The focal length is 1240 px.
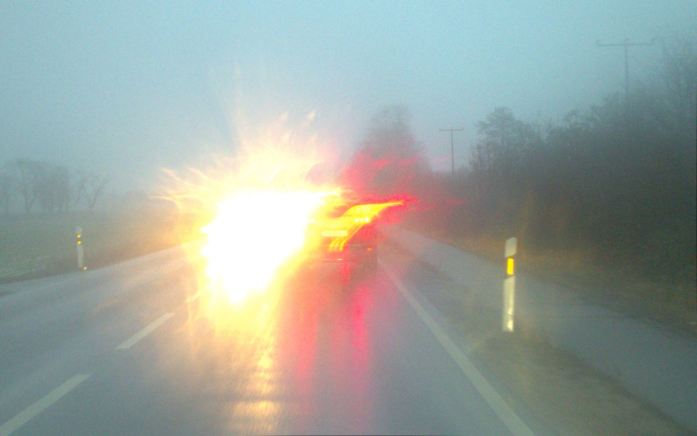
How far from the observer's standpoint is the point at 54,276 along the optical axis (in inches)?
1184

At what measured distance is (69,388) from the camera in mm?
9943

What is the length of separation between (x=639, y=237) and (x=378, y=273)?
573 centimetres

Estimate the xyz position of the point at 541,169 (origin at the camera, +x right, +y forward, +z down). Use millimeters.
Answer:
(5603, 35758, -1270)

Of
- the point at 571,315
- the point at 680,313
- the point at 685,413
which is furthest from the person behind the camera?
the point at 680,313

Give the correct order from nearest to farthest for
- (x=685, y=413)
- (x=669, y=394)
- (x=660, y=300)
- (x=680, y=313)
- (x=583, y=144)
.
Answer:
(x=685, y=413) < (x=669, y=394) < (x=680, y=313) < (x=660, y=300) < (x=583, y=144)

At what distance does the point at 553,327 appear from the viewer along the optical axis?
14295 mm

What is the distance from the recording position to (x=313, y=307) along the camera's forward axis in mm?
24333

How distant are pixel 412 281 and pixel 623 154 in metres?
6.97

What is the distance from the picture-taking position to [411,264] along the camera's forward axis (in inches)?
957

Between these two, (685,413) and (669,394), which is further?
(669,394)

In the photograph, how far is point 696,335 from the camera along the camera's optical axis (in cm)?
1625

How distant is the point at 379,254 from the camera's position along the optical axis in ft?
79.8

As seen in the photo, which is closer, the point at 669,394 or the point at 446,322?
the point at 669,394

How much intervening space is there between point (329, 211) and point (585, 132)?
12320 mm

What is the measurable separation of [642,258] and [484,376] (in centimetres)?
1611

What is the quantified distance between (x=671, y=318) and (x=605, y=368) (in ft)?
19.2

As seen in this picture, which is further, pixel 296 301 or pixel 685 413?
pixel 296 301

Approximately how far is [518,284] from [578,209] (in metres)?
19.1

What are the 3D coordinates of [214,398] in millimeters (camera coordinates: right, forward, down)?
(-1009, 9540, 1403)

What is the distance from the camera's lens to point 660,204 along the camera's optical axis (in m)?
25.6

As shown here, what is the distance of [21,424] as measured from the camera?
841 cm

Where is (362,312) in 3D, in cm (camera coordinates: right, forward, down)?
(31, 2435, 192)
